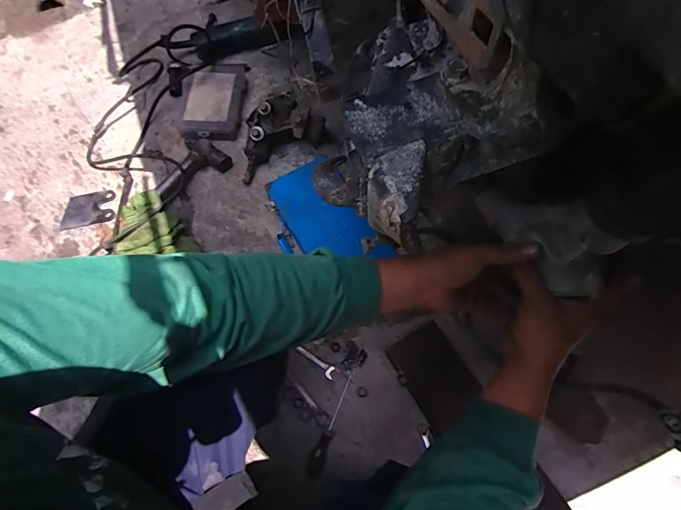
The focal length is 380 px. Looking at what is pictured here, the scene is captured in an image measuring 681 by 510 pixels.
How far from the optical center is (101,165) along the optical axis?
932 mm

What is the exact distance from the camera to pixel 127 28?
1.128 meters

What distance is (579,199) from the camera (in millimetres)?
362

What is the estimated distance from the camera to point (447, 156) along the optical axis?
377 millimetres

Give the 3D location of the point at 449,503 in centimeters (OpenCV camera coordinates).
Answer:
(9.0, 20.4, 31.5)

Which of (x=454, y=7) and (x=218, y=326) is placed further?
(x=218, y=326)

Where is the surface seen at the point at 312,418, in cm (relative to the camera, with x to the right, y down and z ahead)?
(-5.3, 30.5, 71.7)

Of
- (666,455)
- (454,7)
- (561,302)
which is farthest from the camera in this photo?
(666,455)

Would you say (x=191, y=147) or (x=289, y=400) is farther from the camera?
(x=191, y=147)

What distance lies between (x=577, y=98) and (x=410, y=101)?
13.1 cm

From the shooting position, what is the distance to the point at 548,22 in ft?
0.653

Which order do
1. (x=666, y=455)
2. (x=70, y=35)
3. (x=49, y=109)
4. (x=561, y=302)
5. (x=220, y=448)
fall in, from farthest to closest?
(x=70, y=35), (x=49, y=109), (x=666, y=455), (x=220, y=448), (x=561, y=302)

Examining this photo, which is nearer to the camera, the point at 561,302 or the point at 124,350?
the point at 124,350

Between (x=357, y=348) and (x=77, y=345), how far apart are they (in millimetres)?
549

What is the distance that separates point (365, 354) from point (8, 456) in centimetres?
59.2

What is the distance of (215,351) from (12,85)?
3.931ft

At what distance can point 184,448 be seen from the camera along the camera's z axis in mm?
422

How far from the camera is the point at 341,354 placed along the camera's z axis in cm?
74.6

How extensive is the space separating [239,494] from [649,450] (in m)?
0.737

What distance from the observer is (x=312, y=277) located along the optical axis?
38.5cm

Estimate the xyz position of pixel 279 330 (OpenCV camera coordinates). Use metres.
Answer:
(-0.061, 0.075, 0.383)

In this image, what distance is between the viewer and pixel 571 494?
0.675m

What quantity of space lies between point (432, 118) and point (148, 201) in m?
0.690
